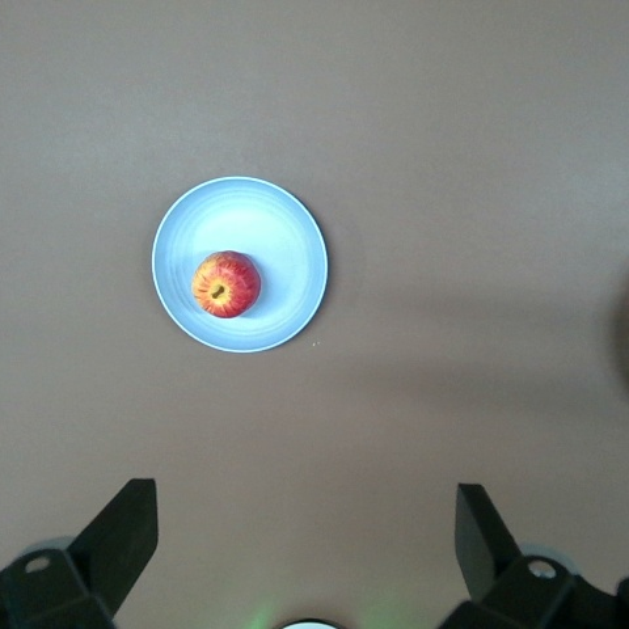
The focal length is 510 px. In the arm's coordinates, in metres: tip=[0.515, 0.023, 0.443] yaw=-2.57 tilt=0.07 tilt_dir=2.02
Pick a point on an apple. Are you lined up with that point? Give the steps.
Apple: pixel (224, 285)
Spot straight below the gripper: (334, 314)
Offset right in the picture ~ -0.114 m
Offset up in the picture ~ 0.043 m
Picture right, in the arm's axes = (cos(yaw), sin(yaw)) = (cos(-2.57), sin(-2.57)) = (-0.841, -0.541)
Picture up, in the arm's axes = (-sin(yaw), cos(yaw)) = (0.541, -0.841)
Move = offset right * picture right + offset up * picture up = -0.114 * (-0.841, -0.541) + 0.043 * (0.541, -0.841) = (0.119, 0.026) m
New position = tip + move = (0.515, 0.023) + (0.119, 0.026) = (0.634, 0.049) m
Distance to move = sqrt(0.119**2 + 0.026**2) = 0.122 m
Lined up (within 0.02 m)? 0.122 >= 0.02, so no
